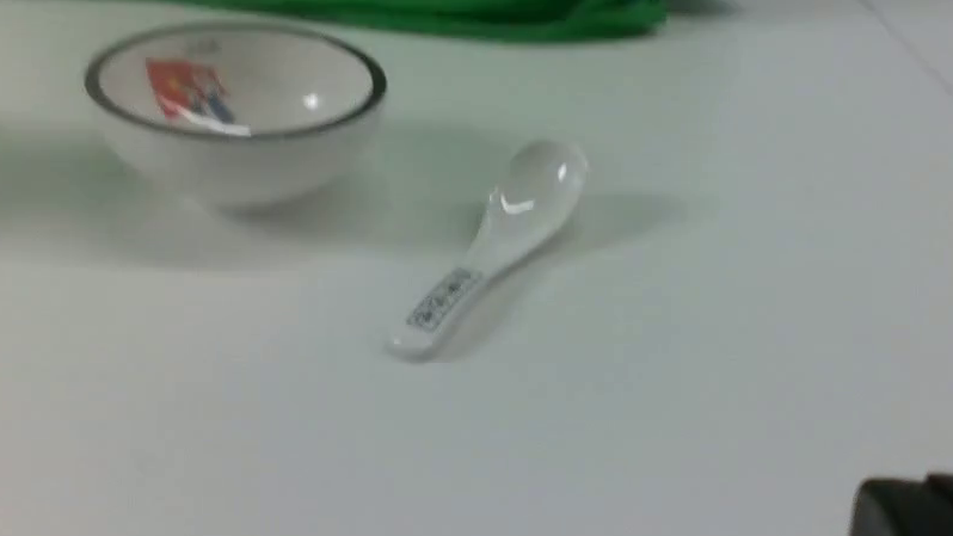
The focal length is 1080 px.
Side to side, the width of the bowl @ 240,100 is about 98 millimetres.
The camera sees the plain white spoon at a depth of 433 millimetres.
